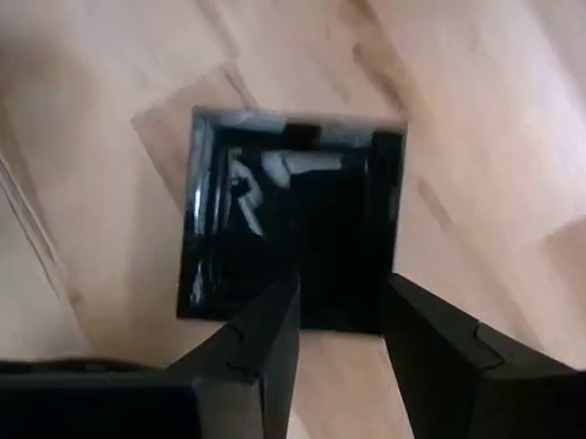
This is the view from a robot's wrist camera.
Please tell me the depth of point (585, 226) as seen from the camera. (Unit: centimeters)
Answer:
12.6
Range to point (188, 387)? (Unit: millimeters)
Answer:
35
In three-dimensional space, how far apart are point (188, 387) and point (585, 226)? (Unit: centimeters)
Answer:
14.0
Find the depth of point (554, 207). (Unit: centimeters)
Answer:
12.7
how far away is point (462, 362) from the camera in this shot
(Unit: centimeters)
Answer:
6.1
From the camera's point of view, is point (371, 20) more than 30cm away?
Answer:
no
